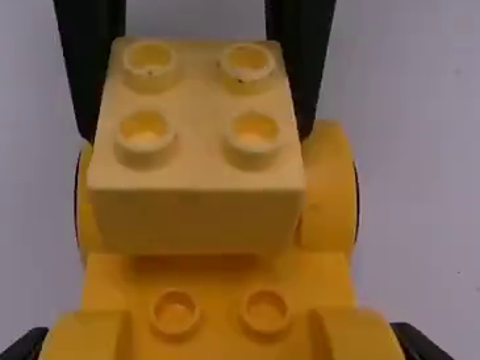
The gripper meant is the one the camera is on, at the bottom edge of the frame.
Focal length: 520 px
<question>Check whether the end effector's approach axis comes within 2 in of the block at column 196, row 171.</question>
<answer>Yep</answer>
